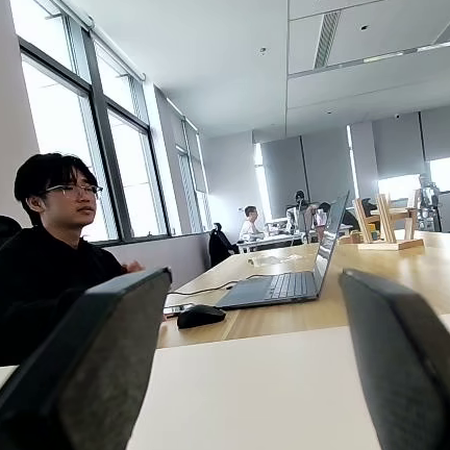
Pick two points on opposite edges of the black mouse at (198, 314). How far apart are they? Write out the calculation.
Real size ≈ 8.7 cm
Edges: (177, 319), (223, 310)
Size in pixels = √((223 − 177)² + (319 − 310)²) = 47 px
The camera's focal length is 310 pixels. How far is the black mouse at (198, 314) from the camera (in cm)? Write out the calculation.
Distance from the camera = focal length × real size / size in pixels = 310 × 8.7 / 47 = 57.4 cm
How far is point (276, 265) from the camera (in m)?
0.98
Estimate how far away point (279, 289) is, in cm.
69.9
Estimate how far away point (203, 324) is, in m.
0.57
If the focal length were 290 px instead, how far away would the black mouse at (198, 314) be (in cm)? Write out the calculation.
Distance from the camera = focal length × real size / size in pixels = 290 × 8.7 / 47 = 53.7 cm
